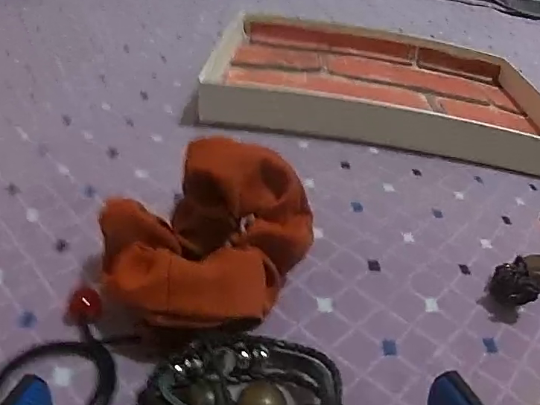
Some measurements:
**If a divider is placed between the red bead seen at column 85, row 308 and the orange scrunchie, on which side of it in the image does the red bead seen at column 85, row 308 end up, left or right?**
Left.

**With the gripper at the image centre, which of its sides is less likely to bump the red bead seen at column 85, row 308, left or right?**
Right.

**Would the red bead seen at column 85, row 308 have a smaller row number than the orange scrunchie in an image array where row 0 is the top?**
No.

